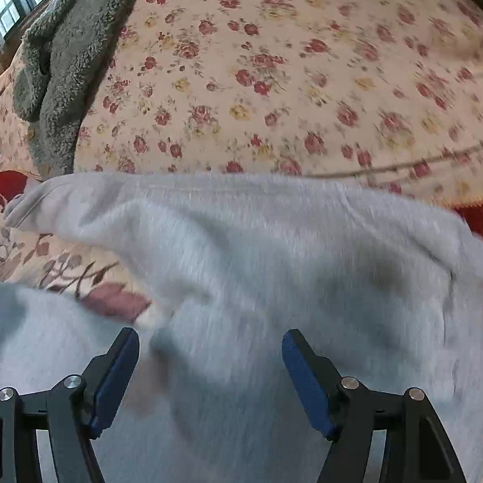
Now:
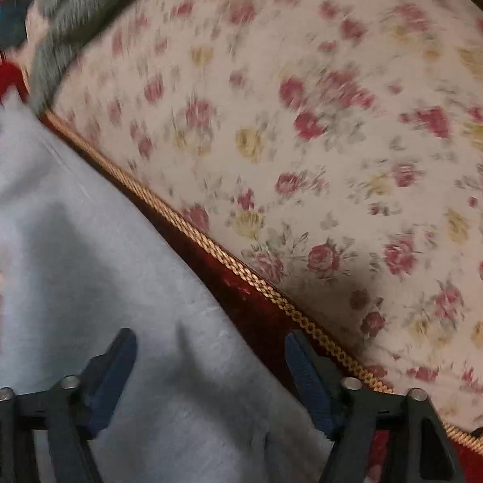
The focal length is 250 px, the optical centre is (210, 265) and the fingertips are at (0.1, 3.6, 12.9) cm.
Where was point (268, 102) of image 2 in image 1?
[235, 88]
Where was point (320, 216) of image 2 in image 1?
[296, 123]
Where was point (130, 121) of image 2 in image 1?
[156, 143]
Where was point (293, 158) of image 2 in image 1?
[266, 106]
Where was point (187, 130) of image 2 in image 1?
[199, 126]
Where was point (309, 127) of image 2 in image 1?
[263, 88]
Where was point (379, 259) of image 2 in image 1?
[339, 124]
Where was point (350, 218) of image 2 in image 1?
[311, 114]
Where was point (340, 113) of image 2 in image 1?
[272, 73]
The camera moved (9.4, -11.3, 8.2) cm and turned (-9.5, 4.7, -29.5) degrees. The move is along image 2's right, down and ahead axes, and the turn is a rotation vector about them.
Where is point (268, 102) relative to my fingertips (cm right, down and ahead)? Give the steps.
Same point in image 1: (235, 88)
Lens distortion: too large to triangulate
Estimated depth ~ 15.8 cm
Right of the camera ~ 4.5 cm
Down from the camera ~ -12.6 cm
Offset = (right, down, depth) - fingertips = (4.5, -12.6, 15.8) - (0.1, 3.6, 12.9) = (4.4, -16.2, 2.9) cm
Is that point where the fingertips would close? no
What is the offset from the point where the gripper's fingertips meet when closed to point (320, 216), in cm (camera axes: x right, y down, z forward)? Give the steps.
Same point in image 1: (296, 123)
Lens distortion: too large to triangulate
Estimated depth ~ 16.8 cm
Right of the camera ~ 8.0 cm
Down from the camera ~ -3.6 cm
Offset = (right, down, depth) - fingertips = (8.0, -3.6, 16.8) - (0.1, 3.6, 12.9) = (7.9, -7.2, 3.9) cm
Is that point where the fingertips would close? no
